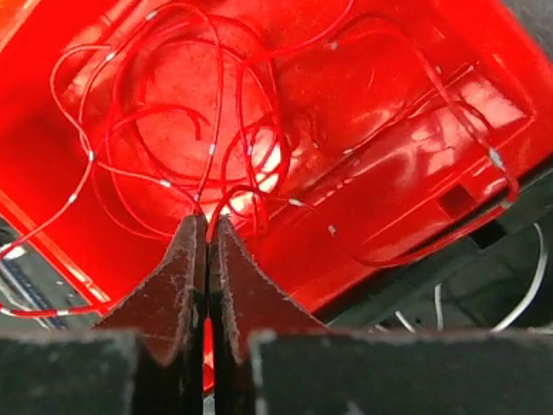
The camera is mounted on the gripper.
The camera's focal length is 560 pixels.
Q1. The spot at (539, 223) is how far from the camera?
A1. Roughly 0.215 m.

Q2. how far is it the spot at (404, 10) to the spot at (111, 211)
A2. Roughly 0.137 m.

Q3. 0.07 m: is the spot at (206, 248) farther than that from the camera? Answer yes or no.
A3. Yes.

